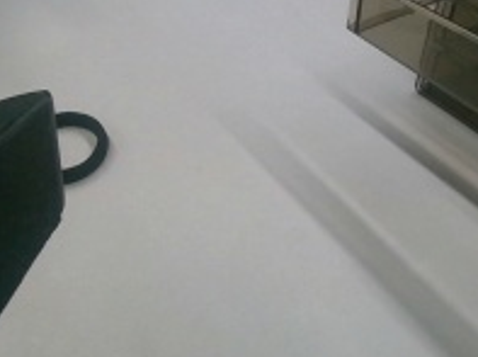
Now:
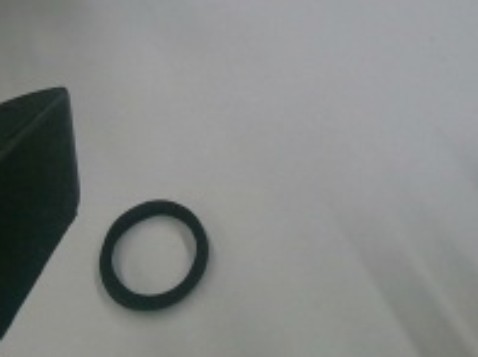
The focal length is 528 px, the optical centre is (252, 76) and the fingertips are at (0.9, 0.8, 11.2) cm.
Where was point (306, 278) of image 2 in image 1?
[191, 152]
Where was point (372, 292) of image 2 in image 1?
[245, 155]
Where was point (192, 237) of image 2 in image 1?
[93, 136]
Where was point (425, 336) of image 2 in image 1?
[287, 176]
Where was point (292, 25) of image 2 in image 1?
[173, 2]
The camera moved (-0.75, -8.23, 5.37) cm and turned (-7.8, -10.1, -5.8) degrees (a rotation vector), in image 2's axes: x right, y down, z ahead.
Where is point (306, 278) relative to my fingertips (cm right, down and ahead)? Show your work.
Same point in image 1: (191, 152)
Lens distortion: small
Corrected for the turn = (191, 152) rotated by (7.8, 10.1, 5.8) degrees = (281, 78)
Parallax in y = 78 - 278 = -200 px
Pixels from centre = 78 - 76 = 2 px
Depth = (focal length * move down - pixels from centre * move ahead) / parallax = (528 * (-8.23) - 2 * 5.37) / (-200) = (-4345.44 - 10.74) / (-200) = -4356.18 / (-200) = 21.8 cm
Right of the camera = (x - centre x) * depth / focal length = (306 - 252) * 21.8 / 528 = 2.2 cm
Down from the camera = (y - centre y) * depth / focal length = (278 - 76) * 21.8 / 528 = 8.3 cm
From the fingertips = (right, down, depth) - fingertips = (2.2, 8.3, 21.8) - (0.9, 0.8, 11.2) = (1.3, 7.5, 10.6) cm
Between the fingers? no
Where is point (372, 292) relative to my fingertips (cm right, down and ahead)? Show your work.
Same point in image 1: (245, 155)
Lens distortion: small
Corrected for the turn = (245, 155) rotated by (7.8, 10.1, 5.8) degrees = (334, 87)
Parallax in y = 87 - 292 = -205 px
Pixels from centre = 87 - 76 = 11 px
Depth = (focal length * move down - pixels from centre * move ahead) / parallax = (528 * (-8.23) - 11 * 5.37) / (-205) = (-4345.44 - 59.07) / (-205) = -4404.51 / (-205) = 21.5 cm
Right of the camera = (x - centre x) * depth / focal length = (372 - 252) * 21.5 / 528 = 4.9 cm
Down from the camera = (y - centre y) * depth / focal length = (292 - 76) * 21.5 / 528 = 8.8 cm
From the fingertips = (right, down, depth) - fingertips = (4.9, 8.8, 21.5) - (0.9, 0.8, 11.2) = (4.0, 8.0, 10.3) cm
Between the fingers? no
